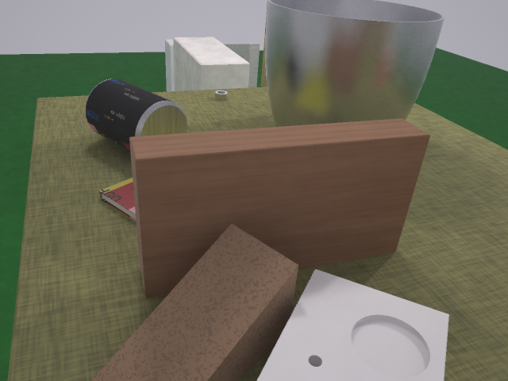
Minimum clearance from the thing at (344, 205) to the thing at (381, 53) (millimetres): 138
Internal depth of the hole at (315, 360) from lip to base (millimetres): 6
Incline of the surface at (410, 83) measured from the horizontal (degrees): 85
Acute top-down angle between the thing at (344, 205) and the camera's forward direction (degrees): 68
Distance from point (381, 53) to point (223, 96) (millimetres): 310
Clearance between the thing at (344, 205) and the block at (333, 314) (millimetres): 44
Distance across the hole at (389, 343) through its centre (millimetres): 44
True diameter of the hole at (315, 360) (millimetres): 7
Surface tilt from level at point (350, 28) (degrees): 90
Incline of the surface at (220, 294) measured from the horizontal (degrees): 29
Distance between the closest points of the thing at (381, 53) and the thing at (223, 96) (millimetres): 105
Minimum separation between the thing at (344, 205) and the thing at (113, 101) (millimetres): 165
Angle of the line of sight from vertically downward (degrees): 60
